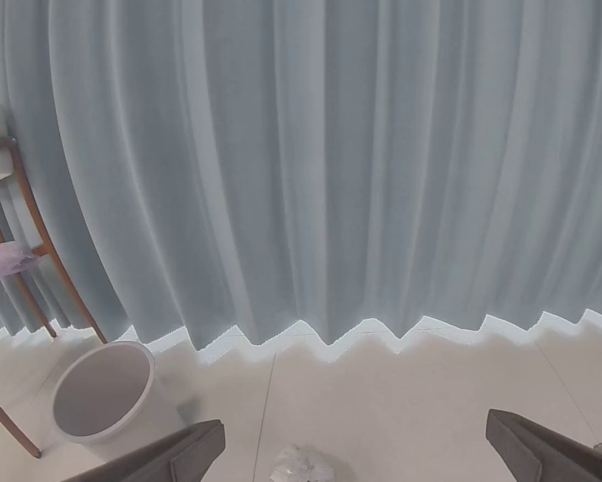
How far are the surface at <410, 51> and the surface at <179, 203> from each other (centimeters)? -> 56.0
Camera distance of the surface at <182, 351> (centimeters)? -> 82.1
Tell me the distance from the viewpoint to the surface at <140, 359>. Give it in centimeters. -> 51.7
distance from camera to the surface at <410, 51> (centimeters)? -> 44.2
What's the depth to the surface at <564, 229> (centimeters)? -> 50.6
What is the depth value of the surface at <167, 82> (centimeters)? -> 55.9
